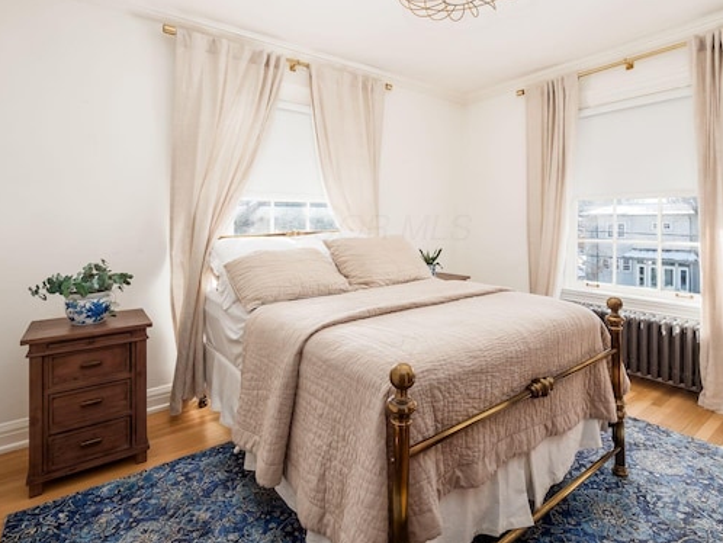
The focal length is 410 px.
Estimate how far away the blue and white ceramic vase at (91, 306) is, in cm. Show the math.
Edges: (65, 311), (112, 305)
True size ≈ 23.7 cm
Size in pixels = √((112 − 65)² + (311 − 305)²) = 47 px
Depth = focal length × true size / size in pixels = 410 × 23.7 / 47 = 206.7 cm
